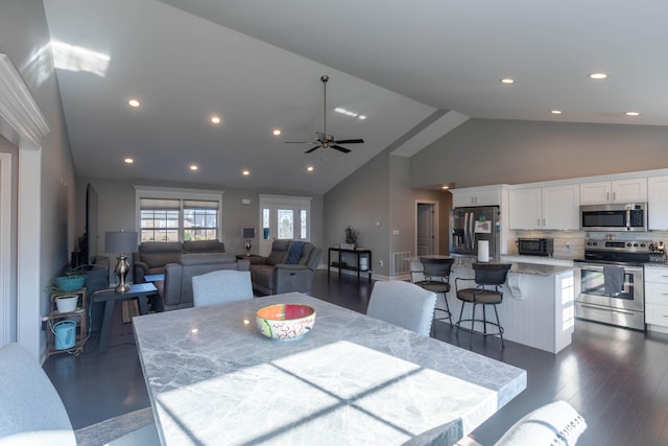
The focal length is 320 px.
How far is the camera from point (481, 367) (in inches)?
47.9

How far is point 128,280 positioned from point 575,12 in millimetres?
8776

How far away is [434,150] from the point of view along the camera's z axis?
7.43 m

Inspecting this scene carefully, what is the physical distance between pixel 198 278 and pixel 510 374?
75.6 inches

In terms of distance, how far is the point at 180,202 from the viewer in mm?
8141

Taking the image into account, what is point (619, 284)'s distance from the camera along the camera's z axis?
409 centimetres

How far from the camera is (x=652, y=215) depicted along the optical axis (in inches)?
162

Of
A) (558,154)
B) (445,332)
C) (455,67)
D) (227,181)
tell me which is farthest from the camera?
(227,181)

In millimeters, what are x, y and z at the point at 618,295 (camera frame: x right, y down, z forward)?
(3636, 921, 4133)

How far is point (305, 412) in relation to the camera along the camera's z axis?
909 mm

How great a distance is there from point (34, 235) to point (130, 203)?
5.10 meters

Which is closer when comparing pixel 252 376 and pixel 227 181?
pixel 252 376

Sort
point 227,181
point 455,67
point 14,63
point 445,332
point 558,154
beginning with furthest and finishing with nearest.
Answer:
point 227,181 > point 558,154 > point 445,332 > point 455,67 > point 14,63

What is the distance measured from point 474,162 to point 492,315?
3666 mm

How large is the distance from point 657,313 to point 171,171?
8708 millimetres

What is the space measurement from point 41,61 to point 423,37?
12.3ft

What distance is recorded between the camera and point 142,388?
2.65 metres

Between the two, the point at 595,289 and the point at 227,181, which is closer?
the point at 595,289

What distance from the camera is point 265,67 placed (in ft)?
15.5

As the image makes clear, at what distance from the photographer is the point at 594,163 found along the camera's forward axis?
4949 mm

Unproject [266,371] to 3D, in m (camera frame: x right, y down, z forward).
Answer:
(-0.24, 0.53, 1.16)

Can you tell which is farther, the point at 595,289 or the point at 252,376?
the point at 595,289

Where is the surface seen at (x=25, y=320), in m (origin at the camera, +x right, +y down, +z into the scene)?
(-2.76, 0.87, 2.89)
